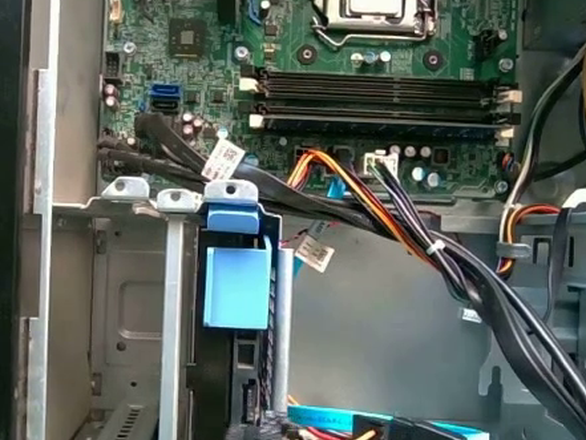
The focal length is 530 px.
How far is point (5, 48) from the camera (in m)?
0.152
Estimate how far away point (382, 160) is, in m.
0.285
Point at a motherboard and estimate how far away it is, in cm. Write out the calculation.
Location: (351, 36)
Edge pixels: (104, 58), (516, 58)
Apparent size = 516 - 104 = 412 px
Actual size ≈ 24.3 cm
Depth = focal length · actual size / apparent size = 530 · 24.3 / 412 = 31.3 cm
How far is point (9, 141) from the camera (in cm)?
15.2
